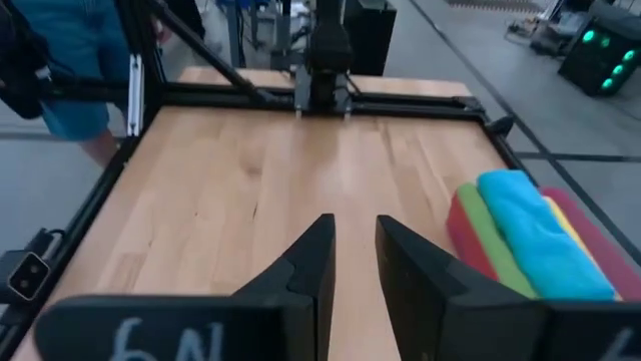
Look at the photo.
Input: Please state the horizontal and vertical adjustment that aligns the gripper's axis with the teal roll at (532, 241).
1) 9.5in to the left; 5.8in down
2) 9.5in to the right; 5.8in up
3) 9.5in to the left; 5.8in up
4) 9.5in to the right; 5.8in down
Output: 4) 9.5in to the right; 5.8in down
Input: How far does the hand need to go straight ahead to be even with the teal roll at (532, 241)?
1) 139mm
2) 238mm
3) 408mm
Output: 2) 238mm
